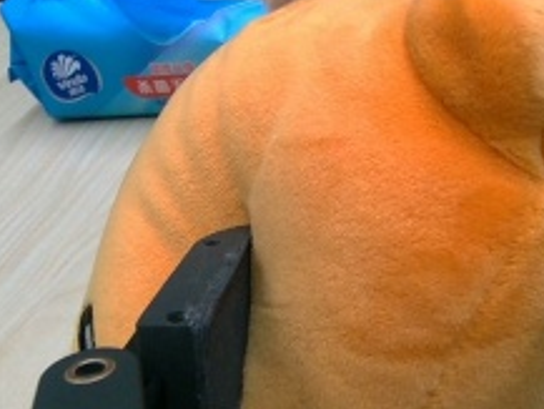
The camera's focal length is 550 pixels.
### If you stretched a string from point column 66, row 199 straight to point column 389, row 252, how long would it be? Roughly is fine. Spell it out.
Twenty-four centimetres.

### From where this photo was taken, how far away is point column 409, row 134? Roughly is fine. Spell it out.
Eight centimetres.

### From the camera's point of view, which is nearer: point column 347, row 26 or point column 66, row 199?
Point column 347, row 26.

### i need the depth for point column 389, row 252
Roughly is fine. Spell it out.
Seven centimetres.

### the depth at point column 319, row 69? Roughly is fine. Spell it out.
Nine centimetres.

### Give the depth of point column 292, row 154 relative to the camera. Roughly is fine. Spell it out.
Eight centimetres.

